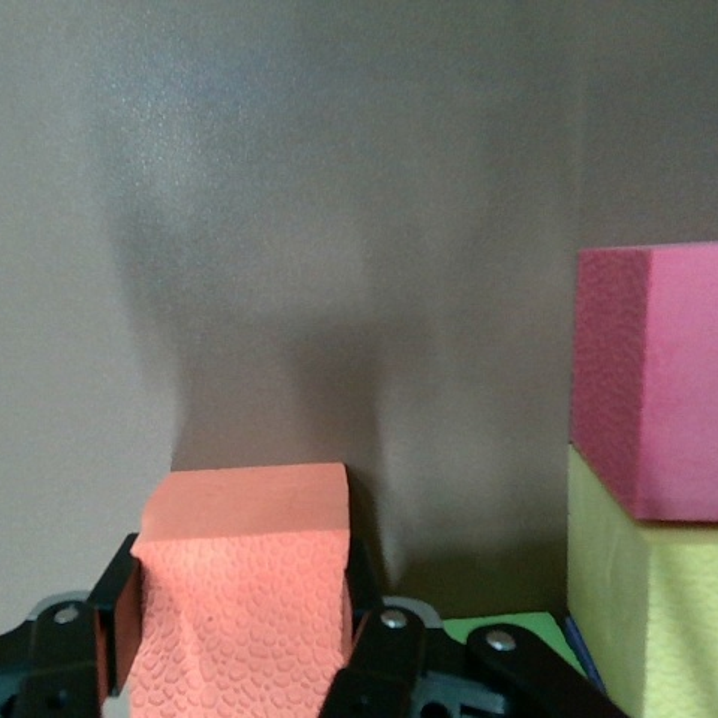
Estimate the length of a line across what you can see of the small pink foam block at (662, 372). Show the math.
True size ≈ 6.0 cm
Opposite edges: (662, 246), (662, 519)
Size in the image = 519 − 246 = 273 px
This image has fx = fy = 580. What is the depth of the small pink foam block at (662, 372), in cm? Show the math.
Distance from the camera = focal length × true size ÷ size in the image = 580 × 6.0 ÷ 273 = 12.7 cm
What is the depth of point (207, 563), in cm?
13.8
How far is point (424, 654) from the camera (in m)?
0.107
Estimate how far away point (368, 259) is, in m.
0.178
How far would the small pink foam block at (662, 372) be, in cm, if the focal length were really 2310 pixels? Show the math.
Distance from the camera = focal length × true size ÷ size in the image = 2310 × 6.0 ÷ 273 = 50.8 cm
